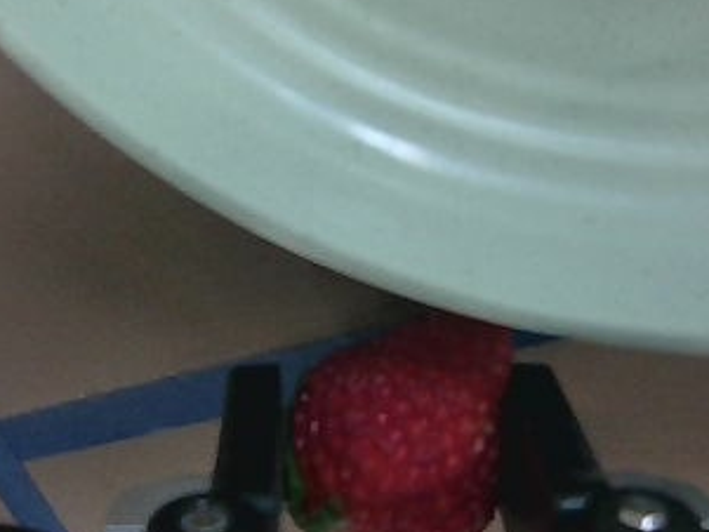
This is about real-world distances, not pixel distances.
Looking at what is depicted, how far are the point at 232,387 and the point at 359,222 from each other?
0.116 feet

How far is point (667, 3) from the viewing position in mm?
125

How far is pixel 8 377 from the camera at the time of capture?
0.19 metres

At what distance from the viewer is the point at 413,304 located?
16.2 cm

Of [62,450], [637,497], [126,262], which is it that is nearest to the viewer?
[637,497]

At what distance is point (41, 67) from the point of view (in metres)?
0.12

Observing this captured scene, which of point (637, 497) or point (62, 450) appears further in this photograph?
point (62, 450)

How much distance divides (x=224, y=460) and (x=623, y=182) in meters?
0.06

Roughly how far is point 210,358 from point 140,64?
65 mm

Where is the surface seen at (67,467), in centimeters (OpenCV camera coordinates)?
(-5.2, 3.6, 20.0)

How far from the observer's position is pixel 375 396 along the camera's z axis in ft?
0.47

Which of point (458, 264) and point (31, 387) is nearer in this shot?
point (458, 264)

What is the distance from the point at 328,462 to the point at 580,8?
0.06 meters

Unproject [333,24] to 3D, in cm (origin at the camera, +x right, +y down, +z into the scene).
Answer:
(-0.3, -2.9, 13.0)

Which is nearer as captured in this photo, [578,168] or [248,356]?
[578,168]

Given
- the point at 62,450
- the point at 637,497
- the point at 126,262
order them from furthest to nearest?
the point at 62,450 > the point at 126,262 > the point at 637,497

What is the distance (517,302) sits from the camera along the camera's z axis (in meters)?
0.12

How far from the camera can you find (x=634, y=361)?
0.519 ft

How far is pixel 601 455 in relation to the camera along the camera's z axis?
0.553ft

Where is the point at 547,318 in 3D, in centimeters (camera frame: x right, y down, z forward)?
(2.1, 0.6, 12.4)

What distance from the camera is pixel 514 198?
0.418ft

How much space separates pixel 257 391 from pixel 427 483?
0.084ft
